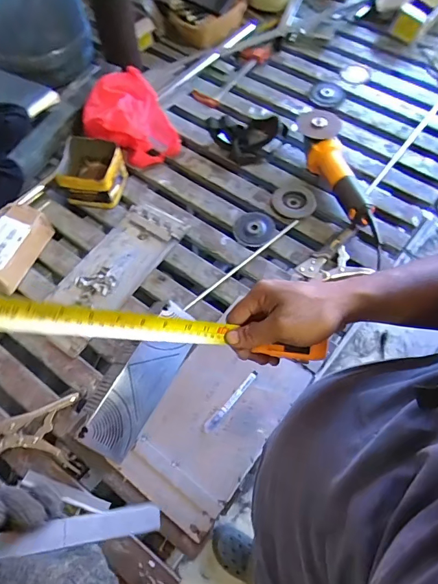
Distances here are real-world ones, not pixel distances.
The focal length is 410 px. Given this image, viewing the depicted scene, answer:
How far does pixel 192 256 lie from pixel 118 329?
1.701ft

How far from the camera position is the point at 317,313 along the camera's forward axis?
41.4cm

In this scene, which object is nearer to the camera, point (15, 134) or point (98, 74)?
point (15, 134)

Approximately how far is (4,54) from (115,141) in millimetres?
408

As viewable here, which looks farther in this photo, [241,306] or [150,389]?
[150,389]

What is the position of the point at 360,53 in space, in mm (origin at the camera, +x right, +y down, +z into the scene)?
(366, -616, 1076)

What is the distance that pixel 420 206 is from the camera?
88.5 cm

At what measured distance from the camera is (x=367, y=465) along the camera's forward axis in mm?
353

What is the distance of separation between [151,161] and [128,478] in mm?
676

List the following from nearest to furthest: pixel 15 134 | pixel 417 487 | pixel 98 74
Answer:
pixel 417 487
pixel 15 134
pixel 98 74

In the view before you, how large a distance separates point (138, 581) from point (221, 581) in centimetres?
84.5

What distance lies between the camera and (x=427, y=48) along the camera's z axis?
40.38 inches

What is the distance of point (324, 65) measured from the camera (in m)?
1.080

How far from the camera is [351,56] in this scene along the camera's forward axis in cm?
107.7

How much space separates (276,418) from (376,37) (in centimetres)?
99.4

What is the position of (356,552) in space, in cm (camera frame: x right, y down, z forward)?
(11.0, 20.9, 32.6)

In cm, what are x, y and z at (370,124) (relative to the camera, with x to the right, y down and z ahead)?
(36.3, -39.9, 99.1)

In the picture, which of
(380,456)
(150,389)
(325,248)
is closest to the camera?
(380,456)

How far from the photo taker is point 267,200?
923 mm

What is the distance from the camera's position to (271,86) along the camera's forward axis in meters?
1.083

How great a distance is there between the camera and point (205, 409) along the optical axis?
2.331 feet

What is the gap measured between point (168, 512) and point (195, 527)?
1.91 inches

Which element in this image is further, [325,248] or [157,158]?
[157,158]
